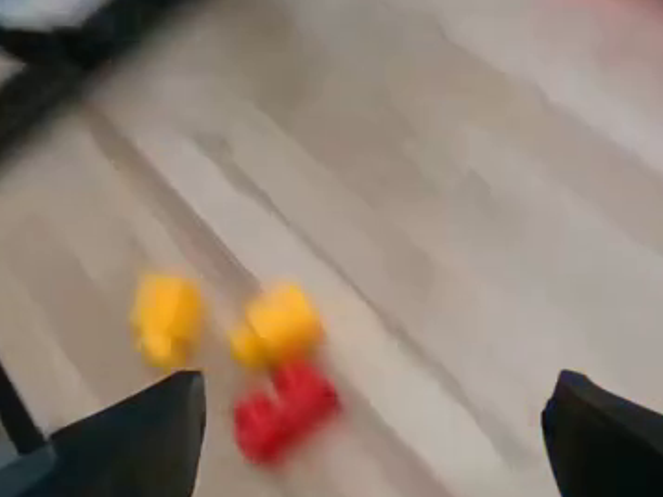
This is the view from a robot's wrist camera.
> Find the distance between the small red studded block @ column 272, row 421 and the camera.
Approximately 34.9 cm
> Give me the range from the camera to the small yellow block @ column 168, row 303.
Approximately 39.3 cm
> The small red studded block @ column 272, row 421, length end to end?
Approximately 6.4 cm
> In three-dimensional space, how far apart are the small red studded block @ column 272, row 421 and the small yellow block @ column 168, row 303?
Approximately 10.8 cm
